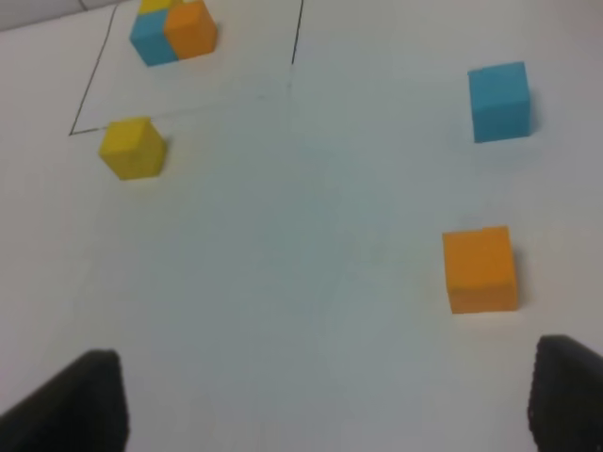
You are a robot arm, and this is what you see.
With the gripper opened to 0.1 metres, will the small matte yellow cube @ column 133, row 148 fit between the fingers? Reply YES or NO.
YES.

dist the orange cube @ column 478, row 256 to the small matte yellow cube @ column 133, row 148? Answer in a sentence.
That's roughly 0.306 metres.

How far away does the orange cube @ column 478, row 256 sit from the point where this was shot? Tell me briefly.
Roughly 0.350 metres.

